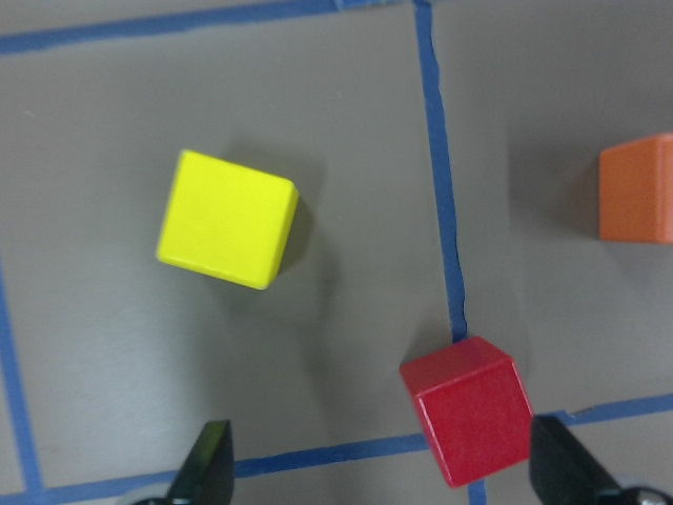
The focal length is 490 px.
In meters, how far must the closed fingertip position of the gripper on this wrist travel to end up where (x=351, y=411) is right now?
0.112

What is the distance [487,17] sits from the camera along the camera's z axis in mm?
258

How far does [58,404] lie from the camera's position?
262 mm

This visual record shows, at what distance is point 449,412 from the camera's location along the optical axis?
220mm

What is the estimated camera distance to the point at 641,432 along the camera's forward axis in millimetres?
276

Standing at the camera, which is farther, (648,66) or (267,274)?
(648,66)

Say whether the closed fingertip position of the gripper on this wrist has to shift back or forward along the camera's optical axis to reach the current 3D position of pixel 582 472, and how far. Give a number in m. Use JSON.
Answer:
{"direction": "back", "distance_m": 0.047}

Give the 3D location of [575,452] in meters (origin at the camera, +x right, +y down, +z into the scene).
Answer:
(0.059, 0.049, 0.121)

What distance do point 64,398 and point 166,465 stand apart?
0.066 m

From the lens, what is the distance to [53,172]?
0.254 metres

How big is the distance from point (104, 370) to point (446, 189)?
20.8cm

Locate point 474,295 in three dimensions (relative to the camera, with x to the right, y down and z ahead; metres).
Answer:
(0.074, 0.022, 0.267)

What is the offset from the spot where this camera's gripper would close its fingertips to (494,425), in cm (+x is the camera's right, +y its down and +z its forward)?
(5.8, 2.0, 6.1)

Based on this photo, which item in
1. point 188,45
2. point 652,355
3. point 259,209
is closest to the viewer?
point 259,209

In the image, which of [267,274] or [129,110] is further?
[129,110]

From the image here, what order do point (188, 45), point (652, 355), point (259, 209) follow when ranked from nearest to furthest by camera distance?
point (259, 209)
point (188, 45)
point (652, 355)

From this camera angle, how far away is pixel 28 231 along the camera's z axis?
0.255 m

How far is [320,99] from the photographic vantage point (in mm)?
257

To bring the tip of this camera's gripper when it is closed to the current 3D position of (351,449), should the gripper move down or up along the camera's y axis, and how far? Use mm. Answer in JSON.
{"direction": "down", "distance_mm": 50}

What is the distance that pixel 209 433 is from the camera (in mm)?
136

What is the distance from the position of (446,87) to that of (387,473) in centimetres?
21.3

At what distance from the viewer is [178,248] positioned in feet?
0.691

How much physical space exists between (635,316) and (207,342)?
0.777ft

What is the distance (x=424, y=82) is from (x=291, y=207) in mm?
103

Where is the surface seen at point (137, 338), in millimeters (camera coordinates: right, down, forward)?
(-108, 45, 261)

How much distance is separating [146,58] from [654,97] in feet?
0.893
